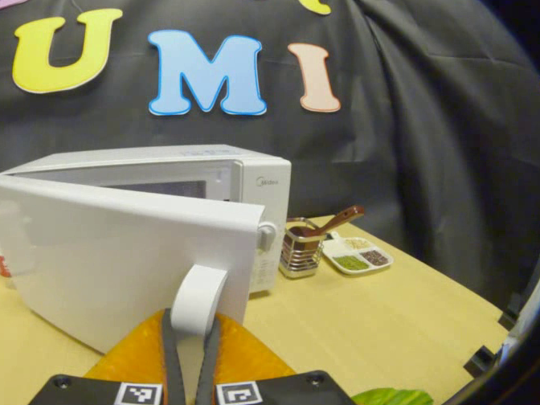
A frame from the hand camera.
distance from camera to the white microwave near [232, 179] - 350 mm
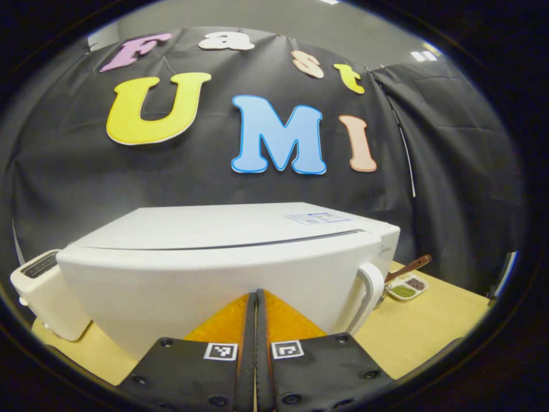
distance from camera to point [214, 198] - 494 mm
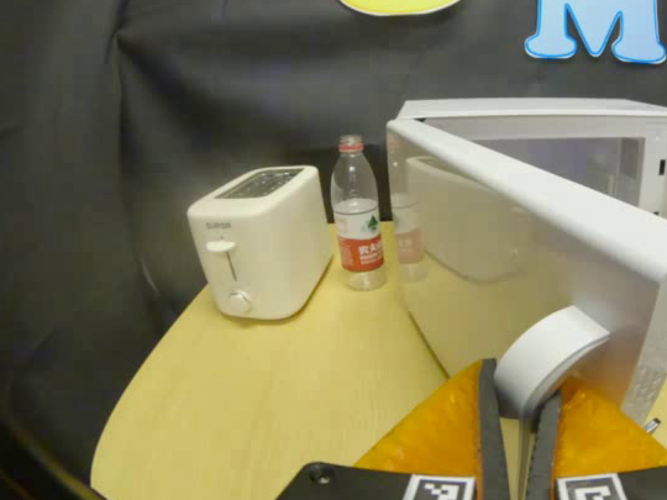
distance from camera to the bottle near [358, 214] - 546 mm
